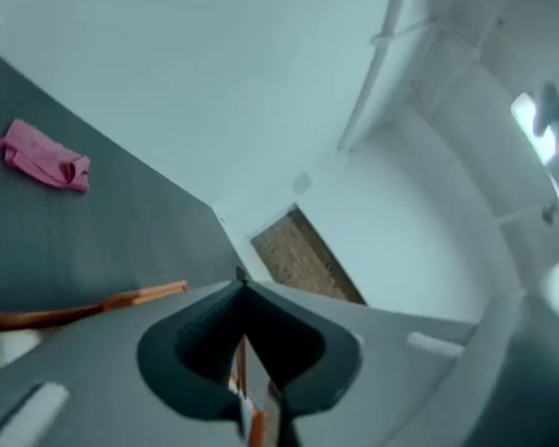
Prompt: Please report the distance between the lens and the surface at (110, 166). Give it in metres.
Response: Roughly 0.293 m from the viewpoint.

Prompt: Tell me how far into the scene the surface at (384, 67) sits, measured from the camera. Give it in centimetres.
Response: 80.2 cm, roughly.

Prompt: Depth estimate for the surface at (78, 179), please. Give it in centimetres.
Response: Approximately 17.3 cm.

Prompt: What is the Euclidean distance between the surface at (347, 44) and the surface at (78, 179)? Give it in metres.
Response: Estimated: 1.013 m.

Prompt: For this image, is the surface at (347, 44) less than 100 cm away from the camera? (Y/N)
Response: Y

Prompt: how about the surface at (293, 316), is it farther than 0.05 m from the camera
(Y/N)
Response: Y

